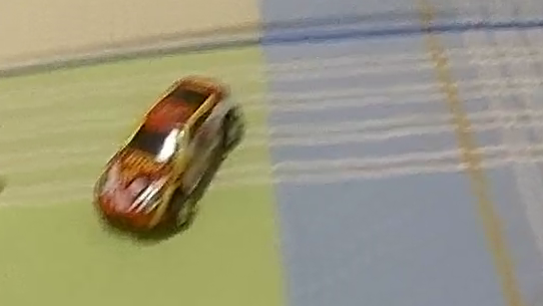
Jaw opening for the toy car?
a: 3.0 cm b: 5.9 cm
a
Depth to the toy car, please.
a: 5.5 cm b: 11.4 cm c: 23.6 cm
c
